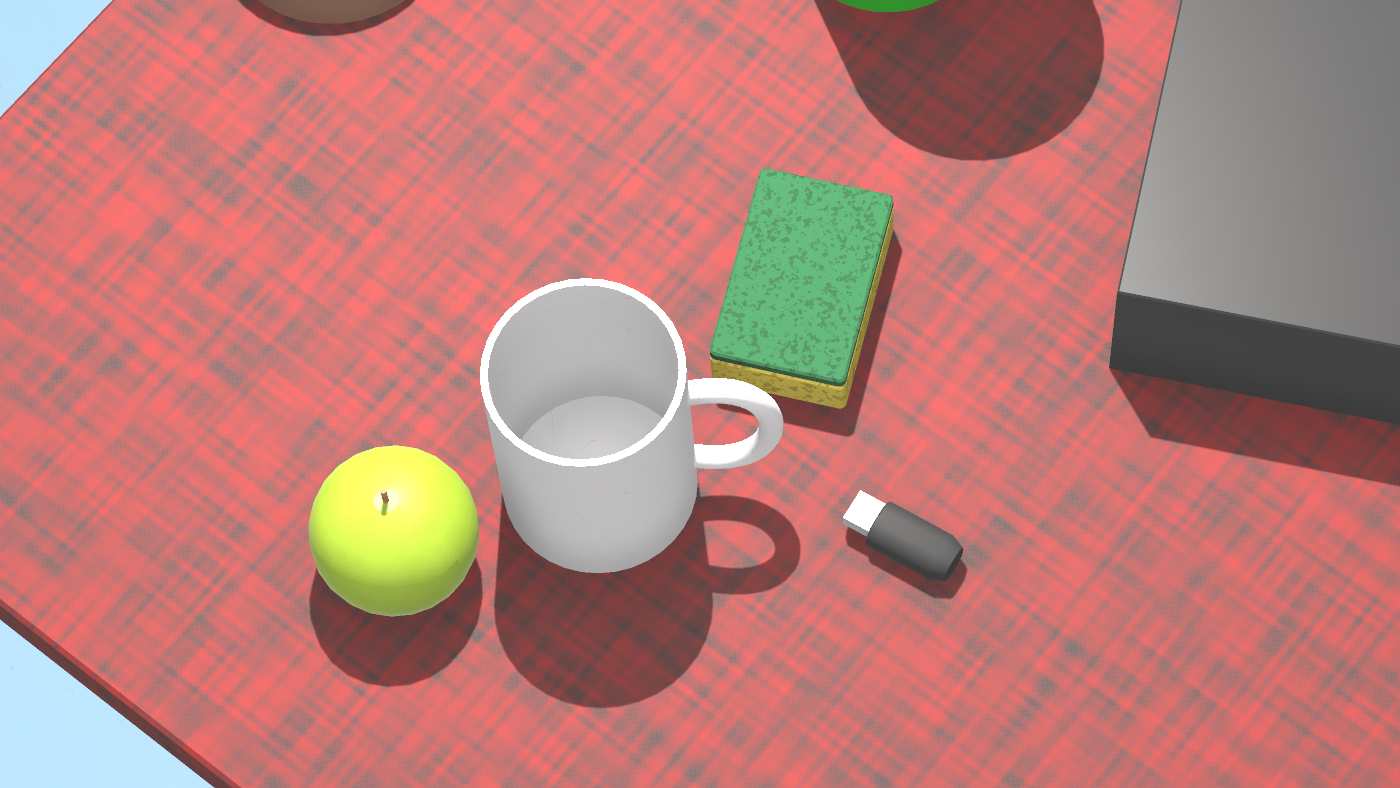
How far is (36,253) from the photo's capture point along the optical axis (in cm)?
190.0

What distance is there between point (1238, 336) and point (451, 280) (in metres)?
0.334

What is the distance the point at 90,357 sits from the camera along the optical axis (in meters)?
1.879

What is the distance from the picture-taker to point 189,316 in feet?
6.183

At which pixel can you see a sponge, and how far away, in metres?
[802,287], 1.847 metres

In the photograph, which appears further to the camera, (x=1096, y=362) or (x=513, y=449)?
(x=1096, y=362)

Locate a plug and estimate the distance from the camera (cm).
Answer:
(904, 537), 181.2 cm

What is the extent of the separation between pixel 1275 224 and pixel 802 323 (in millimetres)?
198

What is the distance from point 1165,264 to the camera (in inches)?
70.65

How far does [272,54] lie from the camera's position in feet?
6.347

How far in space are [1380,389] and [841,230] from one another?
231 mm

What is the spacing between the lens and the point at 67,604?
1833mm

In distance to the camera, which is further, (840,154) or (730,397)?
(840,154)

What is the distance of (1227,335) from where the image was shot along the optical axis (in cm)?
180.3

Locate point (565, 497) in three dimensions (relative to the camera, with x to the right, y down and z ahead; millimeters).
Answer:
(-53, 41, 1759)

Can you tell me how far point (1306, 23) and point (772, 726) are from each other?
1.191 ft

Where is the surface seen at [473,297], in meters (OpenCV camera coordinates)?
(-0.095, -0.041, 1.883)

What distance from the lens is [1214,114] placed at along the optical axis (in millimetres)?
1821
